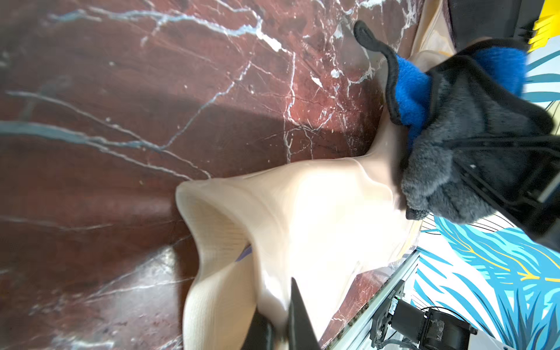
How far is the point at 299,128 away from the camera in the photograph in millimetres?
158

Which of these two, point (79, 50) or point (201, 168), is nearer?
point (79, 50)

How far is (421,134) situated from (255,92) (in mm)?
157

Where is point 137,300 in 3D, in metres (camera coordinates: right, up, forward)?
(-0.070, -0.059, 0.097)

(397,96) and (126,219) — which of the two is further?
(397,96)

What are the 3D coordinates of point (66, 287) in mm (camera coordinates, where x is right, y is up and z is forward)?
(-86, -43, 79)

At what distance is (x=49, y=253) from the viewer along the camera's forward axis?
7.4cm

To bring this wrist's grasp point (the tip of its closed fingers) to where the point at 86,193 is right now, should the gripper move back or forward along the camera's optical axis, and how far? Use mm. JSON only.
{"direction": "back", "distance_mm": 17}

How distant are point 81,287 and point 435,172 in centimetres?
23.8

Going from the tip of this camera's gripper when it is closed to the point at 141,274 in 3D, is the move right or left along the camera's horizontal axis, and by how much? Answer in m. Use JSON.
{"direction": "left", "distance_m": 0.068}

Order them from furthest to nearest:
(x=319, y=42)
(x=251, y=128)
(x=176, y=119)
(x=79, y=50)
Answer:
(x=319, y=42) > (x=251, y=128) > (x=176, y=119) > (x=79, y=50)

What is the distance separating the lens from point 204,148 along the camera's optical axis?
108 millimetres

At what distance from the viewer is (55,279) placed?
0.08 meters

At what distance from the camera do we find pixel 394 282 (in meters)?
0.50

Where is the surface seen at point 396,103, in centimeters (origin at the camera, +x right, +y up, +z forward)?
(11.2, 6.3, 18.7)

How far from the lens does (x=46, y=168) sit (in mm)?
70

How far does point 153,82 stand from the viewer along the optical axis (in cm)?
8.7

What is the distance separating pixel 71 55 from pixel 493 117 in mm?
250

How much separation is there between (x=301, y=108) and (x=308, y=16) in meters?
0.06

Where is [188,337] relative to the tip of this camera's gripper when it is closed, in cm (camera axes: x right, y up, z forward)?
(-5.2, -3.8, 1.8)

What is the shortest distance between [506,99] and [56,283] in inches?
10.95

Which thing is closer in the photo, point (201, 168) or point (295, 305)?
point (295, 305)

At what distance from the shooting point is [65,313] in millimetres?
80

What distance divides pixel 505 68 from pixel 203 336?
0.27m

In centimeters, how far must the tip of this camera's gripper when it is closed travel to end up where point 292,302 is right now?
2.1

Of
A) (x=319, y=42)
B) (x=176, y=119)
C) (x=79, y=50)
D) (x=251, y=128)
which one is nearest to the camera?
(x=79, y=50)

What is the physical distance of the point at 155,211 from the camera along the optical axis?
96mm
